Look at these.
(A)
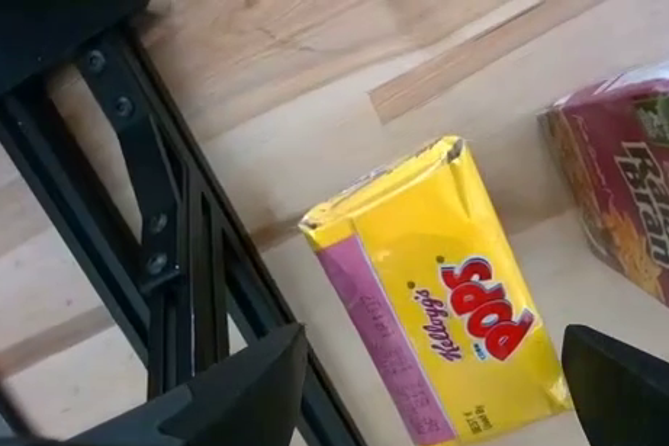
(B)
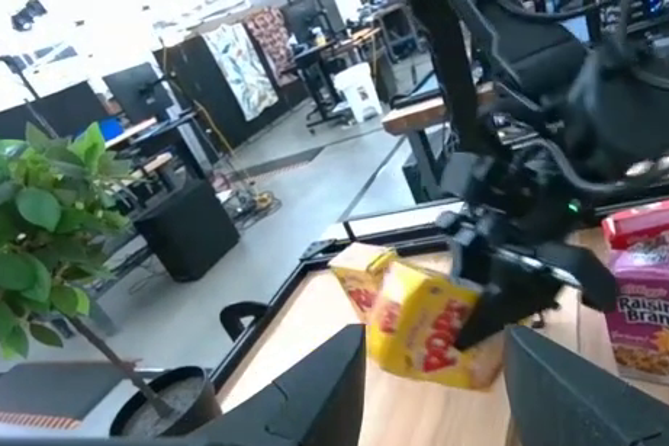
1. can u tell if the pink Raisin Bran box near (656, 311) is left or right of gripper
Right.
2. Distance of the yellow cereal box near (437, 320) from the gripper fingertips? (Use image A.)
0.008 m.
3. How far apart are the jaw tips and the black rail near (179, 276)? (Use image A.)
0.121 m.
